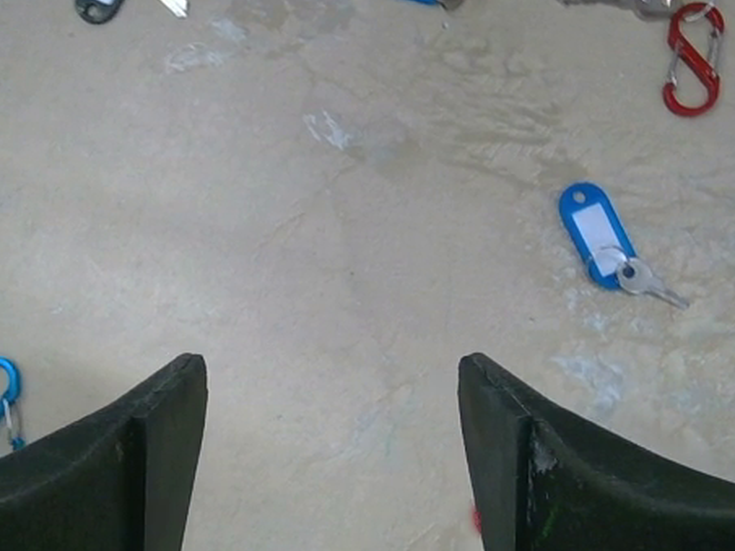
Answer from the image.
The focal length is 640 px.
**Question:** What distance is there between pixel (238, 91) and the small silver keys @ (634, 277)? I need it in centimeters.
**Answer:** The distance is about 19.6 cm.

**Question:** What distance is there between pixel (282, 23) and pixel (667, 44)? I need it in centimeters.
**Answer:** The distance is about 17.5 cm.

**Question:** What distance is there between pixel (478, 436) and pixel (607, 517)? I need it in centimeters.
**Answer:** The distance is about 6.1 cm.

